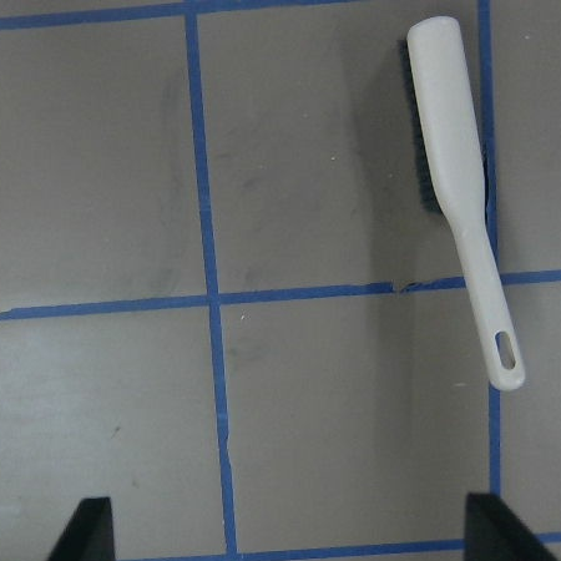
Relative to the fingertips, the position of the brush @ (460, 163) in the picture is higher.
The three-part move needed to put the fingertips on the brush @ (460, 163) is 147 mm to the right, 133 mm up and 276 mm forward.
